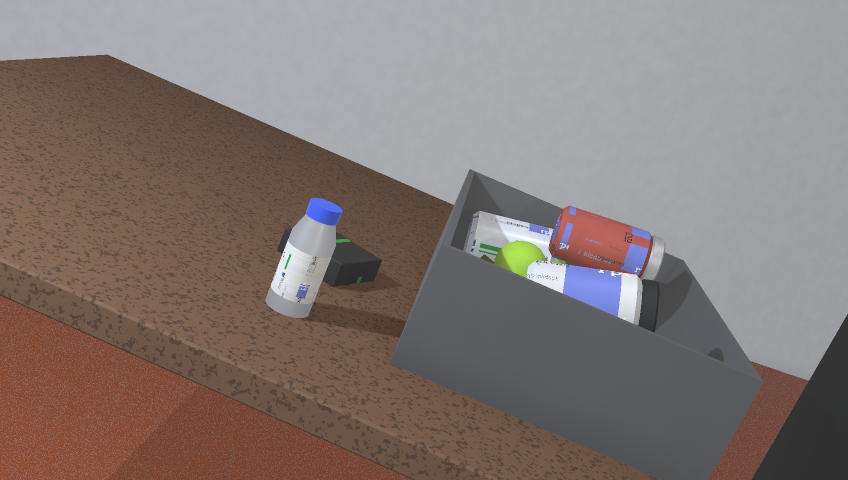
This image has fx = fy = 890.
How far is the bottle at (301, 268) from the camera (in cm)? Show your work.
Physical size ≈ 11.0 cm
Endpoints: (283, 314), (328, 201)
Size in the image = √((328 - 283)² + (314 - 201)²) = 122 px
Distance from the camera = focal length × physical size / size in the image = 890 × 11.0 / 122 = 80.2 cm
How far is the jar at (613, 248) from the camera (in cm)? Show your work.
Physical size ≈ 12.5 cm
Endpoints: (554, 229), (660, 263)
Size in the image = √((660 - 554)² + (263 - 229)²) = 111 px
Distance from the camera = focal length × physical size / size in the image = 890 × 12.5 / 111 = 100.2 cm
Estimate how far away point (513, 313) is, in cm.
77.4
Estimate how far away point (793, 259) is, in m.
4.962
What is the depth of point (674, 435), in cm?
78.5
